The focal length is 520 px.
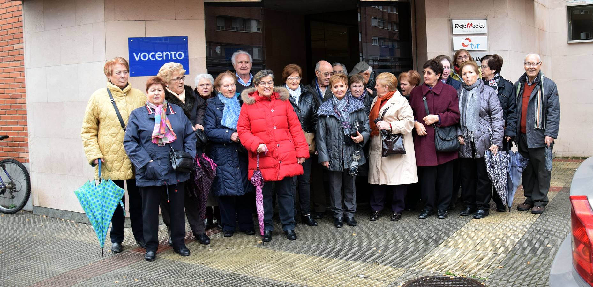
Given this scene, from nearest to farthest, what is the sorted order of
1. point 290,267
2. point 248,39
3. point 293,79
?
1. point 290,267
2. point 293,79
3. point 248,39

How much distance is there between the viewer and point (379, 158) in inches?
259

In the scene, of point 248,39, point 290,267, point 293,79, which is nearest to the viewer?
point 290,267

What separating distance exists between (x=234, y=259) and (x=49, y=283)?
1726 millimetres

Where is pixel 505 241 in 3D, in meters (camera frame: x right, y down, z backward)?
(2.23, 1.05, -5.57)

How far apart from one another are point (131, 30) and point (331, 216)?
11.9 ft

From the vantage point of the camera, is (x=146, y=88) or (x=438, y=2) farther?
(x=438, y=2)

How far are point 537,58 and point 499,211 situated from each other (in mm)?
2038

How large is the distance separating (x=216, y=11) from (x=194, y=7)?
1.37 feet

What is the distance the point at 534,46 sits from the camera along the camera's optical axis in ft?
31.5

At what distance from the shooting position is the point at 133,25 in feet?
22.5

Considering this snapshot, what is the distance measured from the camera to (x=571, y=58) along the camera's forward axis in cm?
1080

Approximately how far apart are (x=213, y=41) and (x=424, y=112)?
3064mm

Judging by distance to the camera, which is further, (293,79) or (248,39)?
(248,39)

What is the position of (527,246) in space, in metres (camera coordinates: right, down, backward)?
(2.36, 1.06, -5.35)

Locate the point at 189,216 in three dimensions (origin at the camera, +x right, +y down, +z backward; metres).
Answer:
(-1.22, 0.83, -6.00)

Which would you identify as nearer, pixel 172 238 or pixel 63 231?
pixel 172 238

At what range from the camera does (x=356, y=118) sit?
251 inches

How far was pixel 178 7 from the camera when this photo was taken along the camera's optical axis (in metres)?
7.03

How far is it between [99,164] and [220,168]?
4.39ft

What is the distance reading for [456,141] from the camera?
6.45 m

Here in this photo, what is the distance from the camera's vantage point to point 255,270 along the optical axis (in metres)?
4.95

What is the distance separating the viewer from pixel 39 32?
24.5 ft
